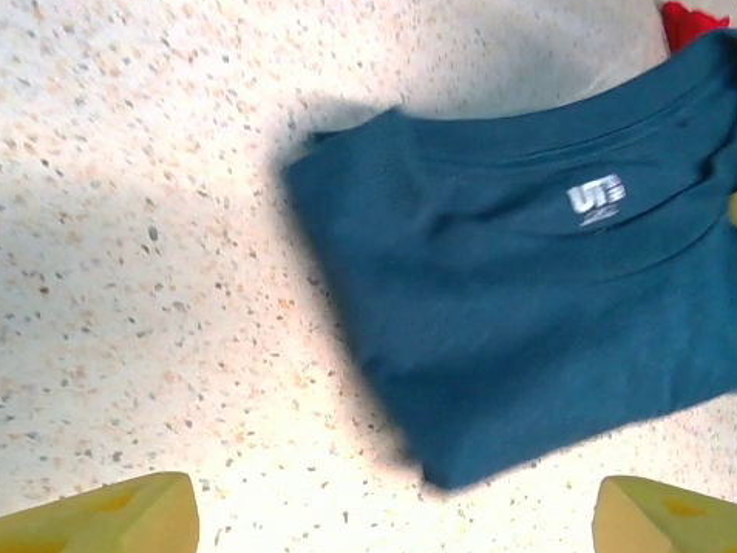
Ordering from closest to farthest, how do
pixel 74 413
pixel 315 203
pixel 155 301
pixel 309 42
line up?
pixel 74 413 → pixel 155 301 → pixel 315 203 → pixel 309 42

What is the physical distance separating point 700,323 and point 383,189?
0.478 ft

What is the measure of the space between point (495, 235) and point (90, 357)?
15.2 cm

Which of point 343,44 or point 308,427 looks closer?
point 308,427

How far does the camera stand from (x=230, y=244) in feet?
0.76

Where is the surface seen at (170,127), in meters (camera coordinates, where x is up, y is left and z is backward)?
(0.058, 0.077, -0.236)

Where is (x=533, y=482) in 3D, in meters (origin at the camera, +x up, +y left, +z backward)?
(-0.095, -0.076, -0.273)

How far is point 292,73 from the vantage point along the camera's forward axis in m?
0.28

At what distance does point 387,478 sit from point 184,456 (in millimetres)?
79

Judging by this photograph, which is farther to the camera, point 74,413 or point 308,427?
point 308,427

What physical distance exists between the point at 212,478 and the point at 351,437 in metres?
0.06

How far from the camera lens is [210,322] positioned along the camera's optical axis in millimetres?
217

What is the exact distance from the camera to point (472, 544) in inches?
9.58

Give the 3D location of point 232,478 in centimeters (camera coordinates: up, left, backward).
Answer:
(-6.8, 4.6, -20.2)

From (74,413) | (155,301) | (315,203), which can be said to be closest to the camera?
(74,413)

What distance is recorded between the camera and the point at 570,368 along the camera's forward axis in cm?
22.8

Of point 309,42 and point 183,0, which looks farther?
point 309,42

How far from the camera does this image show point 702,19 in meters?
0.53

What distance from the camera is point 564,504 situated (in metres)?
0.28

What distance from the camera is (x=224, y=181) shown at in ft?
0.79

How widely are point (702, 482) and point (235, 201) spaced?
0.31 m

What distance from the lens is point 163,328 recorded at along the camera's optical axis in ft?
0.68

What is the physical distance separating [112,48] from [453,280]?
0.16 m
